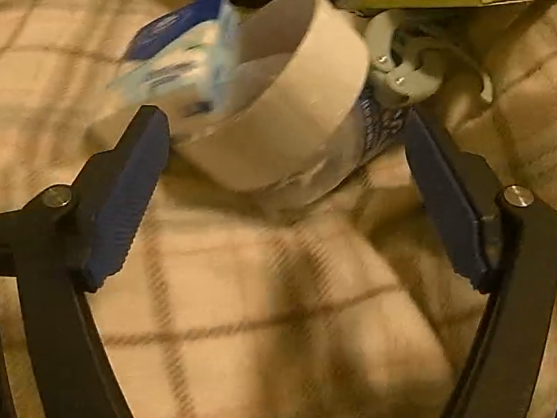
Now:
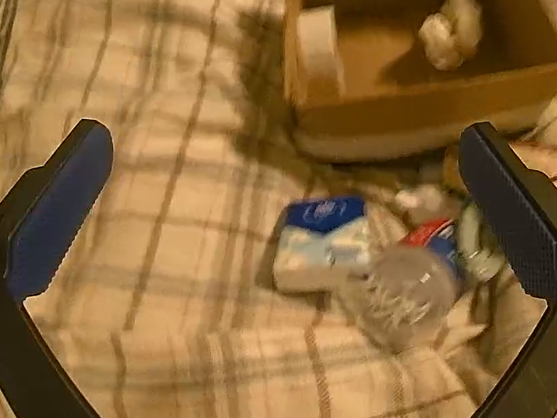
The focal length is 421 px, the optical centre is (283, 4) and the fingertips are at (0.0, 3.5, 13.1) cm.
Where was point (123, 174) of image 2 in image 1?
out of view
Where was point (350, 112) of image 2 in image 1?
out of view
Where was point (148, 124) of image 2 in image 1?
out of view
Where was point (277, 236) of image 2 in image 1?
[123, 59]
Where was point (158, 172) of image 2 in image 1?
[15, 9]
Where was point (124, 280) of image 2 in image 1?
out of view
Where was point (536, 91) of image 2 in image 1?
out of view
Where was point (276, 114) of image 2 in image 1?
out of view
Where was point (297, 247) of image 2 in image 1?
[129, 71]
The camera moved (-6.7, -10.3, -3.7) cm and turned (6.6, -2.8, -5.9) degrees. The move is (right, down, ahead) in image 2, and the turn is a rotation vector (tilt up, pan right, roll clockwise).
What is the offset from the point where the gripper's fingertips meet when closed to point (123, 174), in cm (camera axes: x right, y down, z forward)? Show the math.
Same point in image 1: out of view, so can't triangulate
Estimated depth ≈ 25.5 cm
Right of the camera ≈ -10.9 cm
Down from the camera ≈ 11.6 cm
From the fingertips = (right, down, depth) - fingertips = (-10.9, 11.6, 25.5) - (0.0, 3.5, 13.1) = (-10.9, 8.1, 12.4) cm
Is that point where the fingertips would close? no
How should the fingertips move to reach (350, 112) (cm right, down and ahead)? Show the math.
Same point in image 1: out of view, so can't triangulate
Estimated depth ≈ 27.1 cm
Right of the camera ≈ 4.5 cm
Down from the camera ≈ 7.2 cm
From the fingertips = (right, down, depth) - fingertips = (4.5, 7.2, 27.1) - (0.0, 3.5, 13.1) = (4.5, 3.7, 14.0) cm
Is that point where the fingertips would close? no
